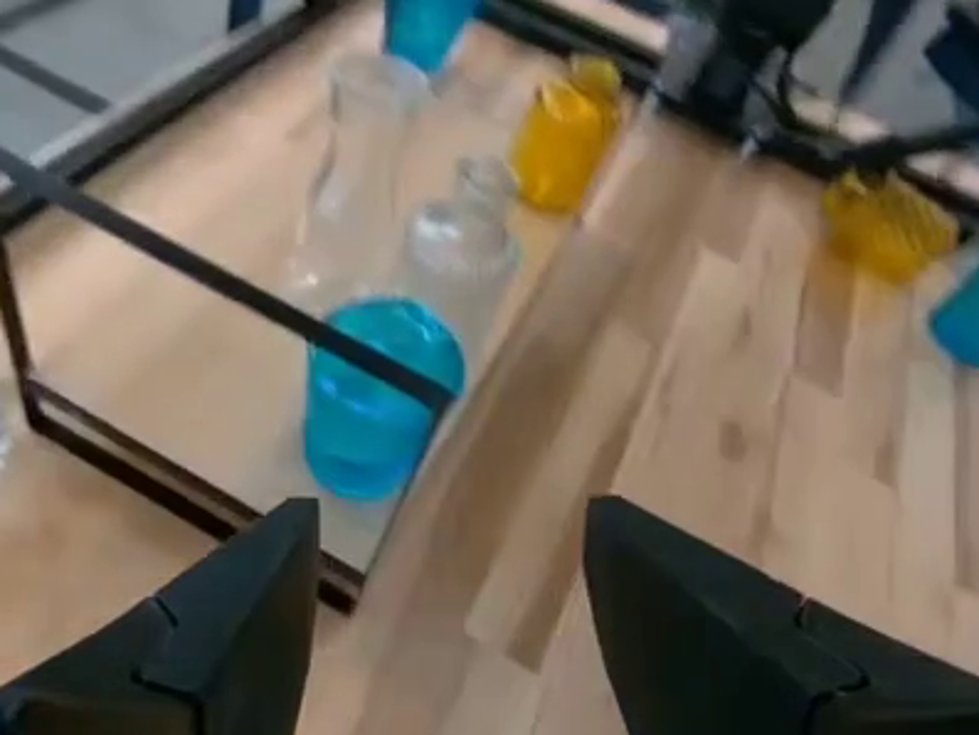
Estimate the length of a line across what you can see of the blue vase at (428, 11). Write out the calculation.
True size: about 8.0 cm
Edges: (385, 11), (474, 11)
Apparent size = 474 - 385 = 89 px
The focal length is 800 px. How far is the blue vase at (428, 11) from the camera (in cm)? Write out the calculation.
Depth = focal length * true size / apparent size = 800 * 8.0 / 89 = 71.9 cm
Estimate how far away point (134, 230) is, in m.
0.284
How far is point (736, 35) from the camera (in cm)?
75.4
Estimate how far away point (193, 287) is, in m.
0.459
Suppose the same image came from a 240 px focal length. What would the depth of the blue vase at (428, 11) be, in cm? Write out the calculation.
Depth = focal length * true size / apparent size = 240 * 8.0 / 89 = 21.6 cm
